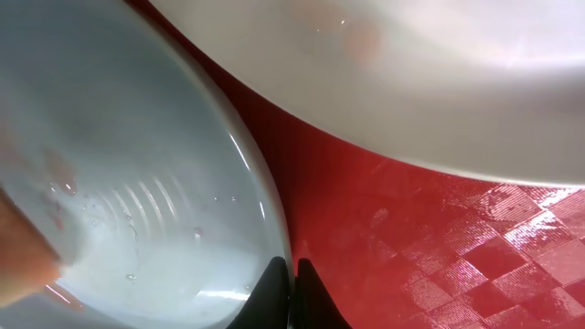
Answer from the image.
Operator: Which way, and how far, should the hand shift sideways to be centered on the plate at column 440, row 81, in m?
Robot: right 0.033 meters
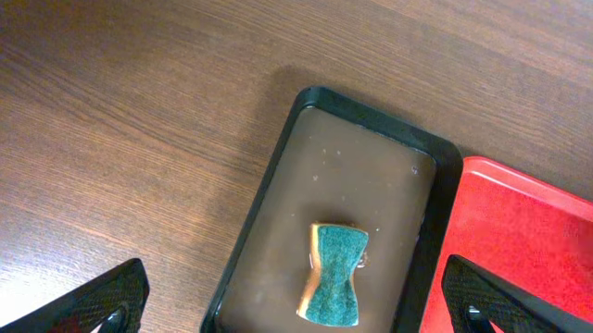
Operator: Which way, and how far, should the hand shift sideways to be centered on the sponge, in m?
Robot: right 0.029 meters
